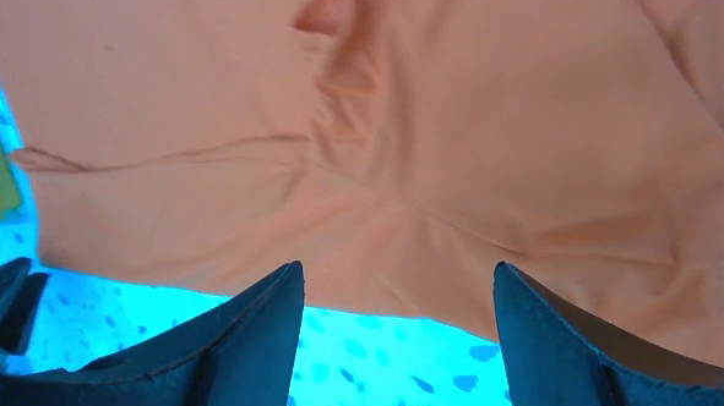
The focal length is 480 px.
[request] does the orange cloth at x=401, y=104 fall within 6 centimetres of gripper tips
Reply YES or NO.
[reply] NO.
